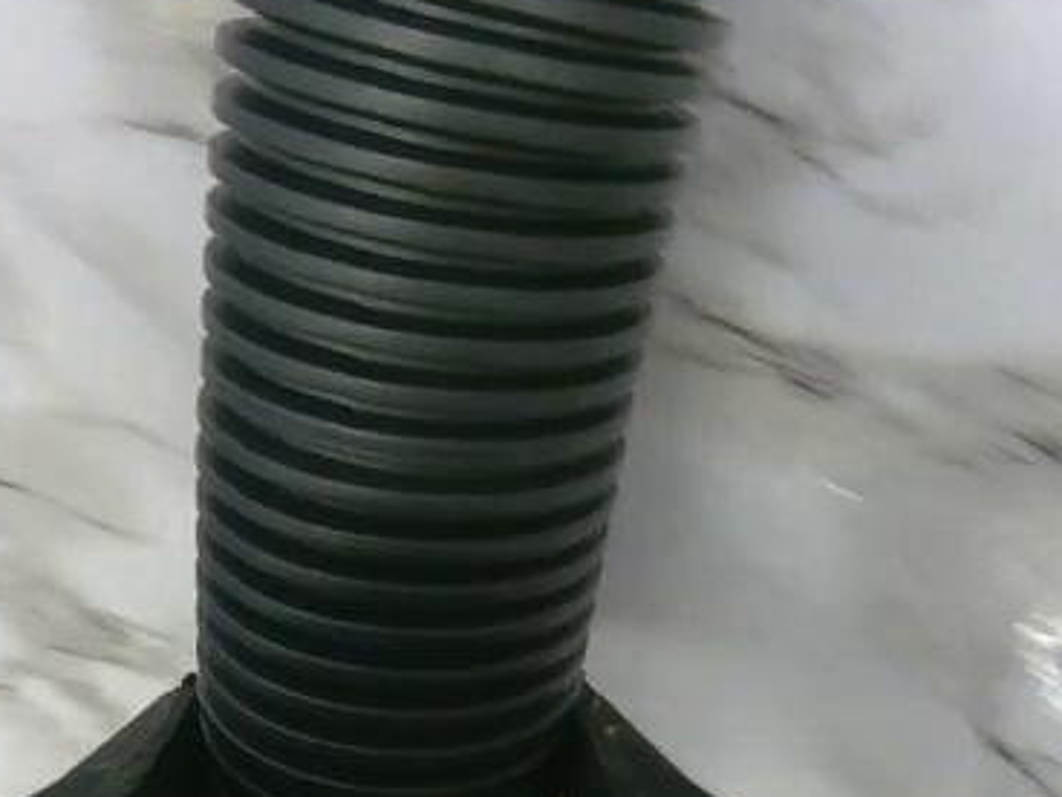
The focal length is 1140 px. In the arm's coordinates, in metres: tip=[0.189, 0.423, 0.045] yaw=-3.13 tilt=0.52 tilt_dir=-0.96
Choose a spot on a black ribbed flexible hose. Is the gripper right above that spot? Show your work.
Black ribbed flexible hose: at (466, 50)
Going straight down, the gripper lands at: (385, 713)
Gap right in the picture ≈ 0.017 m
Gap up in the picture ≈ 0.080 m
Picture right, in the arm's axes = (cos(yaw), sin(yaw)) = (cos(-3.13), sin(-3.13)) = (-1.000, -0.012)
Picture up, in the arm's axes = (-sin(yaw), cos(yaw)) = (0.012, -1.000)
Move = gap right × picture right + gap up × picture up = 0.017 × (-1.000, -0.012) + 0.080 × (0.012, -1.000) = (-0.016, -0.080) m
Goal = tip + move = (0.189, 0.423) + (-0.016, -0.080) = (0.173, 0.343) m
Length of the move = √((-0.016)² + (-0.080)²) = 0.082 m
Lined up (within 0.02 m)? 0.082 ≥ 0.02, so no
